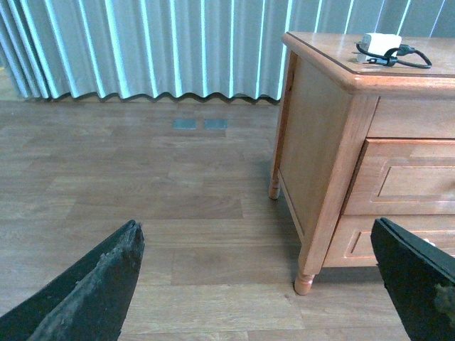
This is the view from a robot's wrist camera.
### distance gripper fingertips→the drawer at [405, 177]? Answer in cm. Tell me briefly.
43.7 cm.

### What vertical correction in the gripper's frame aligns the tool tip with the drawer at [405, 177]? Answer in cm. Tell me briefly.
It's 15.9 cm down in the gripper's frame.

